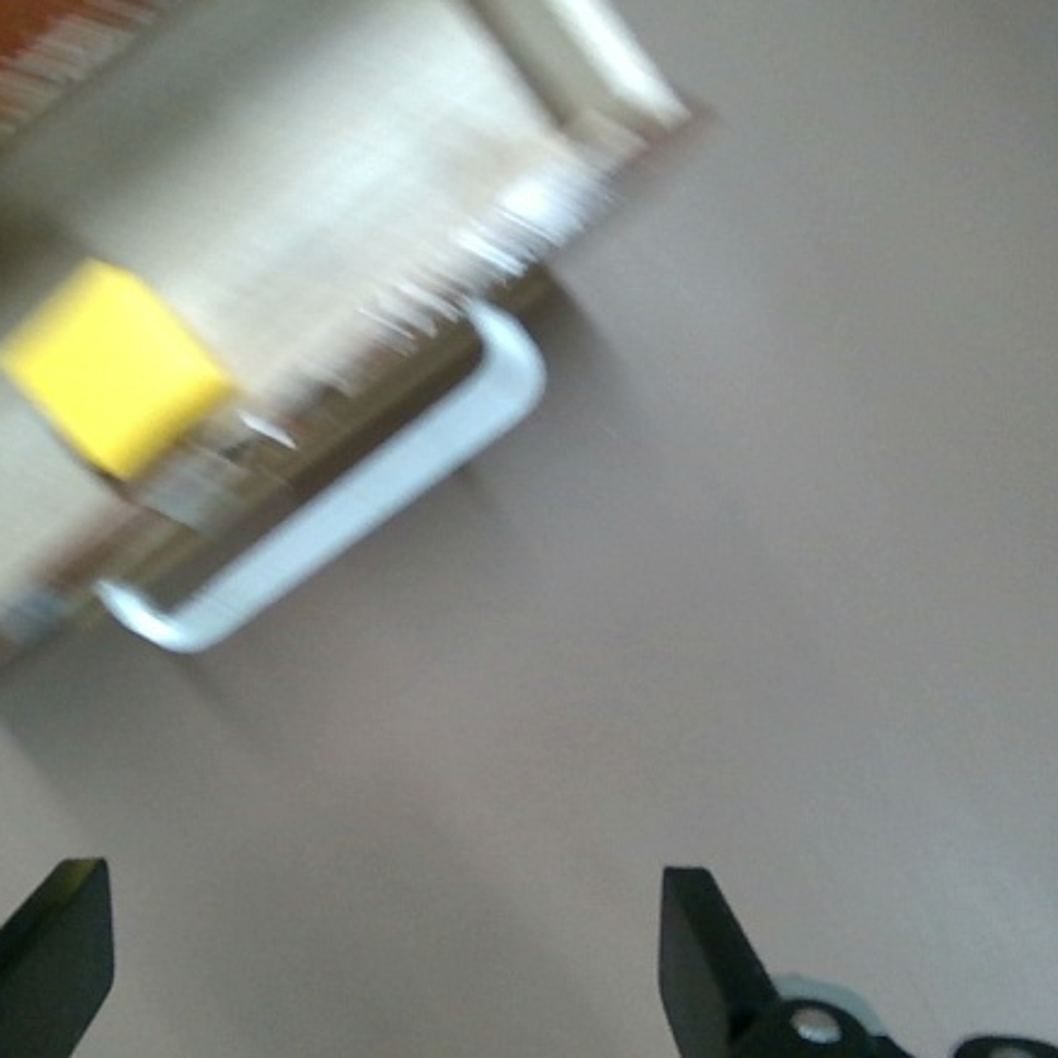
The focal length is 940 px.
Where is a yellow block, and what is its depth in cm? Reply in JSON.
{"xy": [102, 357], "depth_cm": 30.4}
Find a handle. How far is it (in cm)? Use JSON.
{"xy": [495, 398], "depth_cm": 31.2}
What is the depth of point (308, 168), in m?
0.35
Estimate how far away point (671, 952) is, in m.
0.14
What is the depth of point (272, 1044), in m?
0.47
